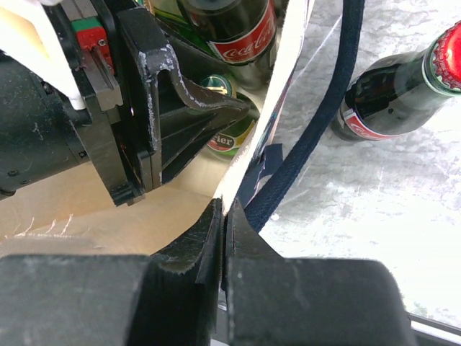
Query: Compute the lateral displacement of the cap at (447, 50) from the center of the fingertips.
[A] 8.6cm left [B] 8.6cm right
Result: B
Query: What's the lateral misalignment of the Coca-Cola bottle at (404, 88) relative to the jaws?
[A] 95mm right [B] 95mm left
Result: A
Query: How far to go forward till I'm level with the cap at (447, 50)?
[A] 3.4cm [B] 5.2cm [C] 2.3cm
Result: C
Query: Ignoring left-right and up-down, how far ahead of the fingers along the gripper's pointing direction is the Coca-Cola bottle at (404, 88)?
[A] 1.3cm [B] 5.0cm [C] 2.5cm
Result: B
